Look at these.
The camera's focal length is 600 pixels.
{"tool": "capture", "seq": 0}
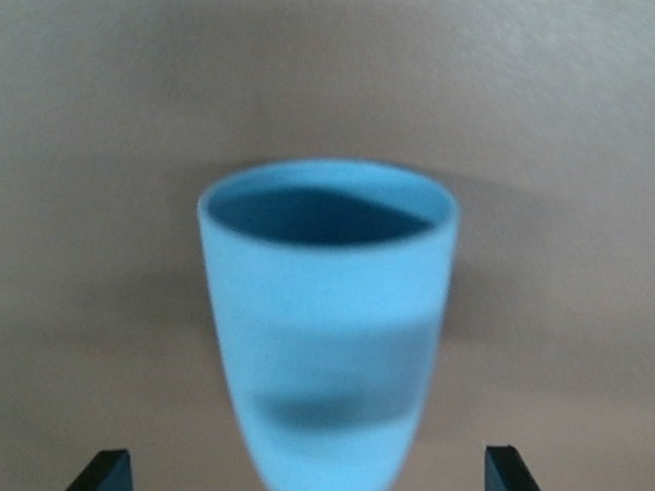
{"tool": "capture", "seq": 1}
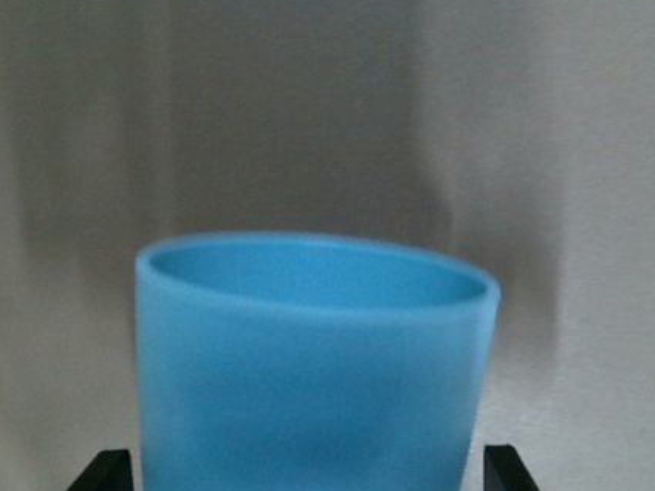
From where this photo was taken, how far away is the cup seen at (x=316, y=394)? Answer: ~11.0 cm
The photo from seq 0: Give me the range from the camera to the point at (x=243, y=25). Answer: ~20.0 cm
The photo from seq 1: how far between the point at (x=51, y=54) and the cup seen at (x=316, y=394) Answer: ~12.5 cm
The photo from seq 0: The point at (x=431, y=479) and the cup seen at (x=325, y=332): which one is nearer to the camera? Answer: the cup seen at (x=325, y=332)
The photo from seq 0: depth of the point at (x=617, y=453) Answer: ~24.2 cm
